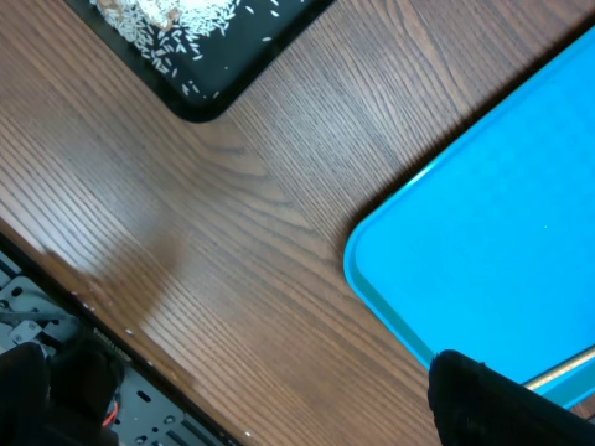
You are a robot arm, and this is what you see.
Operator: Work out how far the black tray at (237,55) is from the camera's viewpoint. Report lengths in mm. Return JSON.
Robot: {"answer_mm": 302}
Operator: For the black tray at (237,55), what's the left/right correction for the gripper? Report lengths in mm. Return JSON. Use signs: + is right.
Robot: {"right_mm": -3}
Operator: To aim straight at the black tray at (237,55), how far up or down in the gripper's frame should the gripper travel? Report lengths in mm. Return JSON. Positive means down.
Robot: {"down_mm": -54}
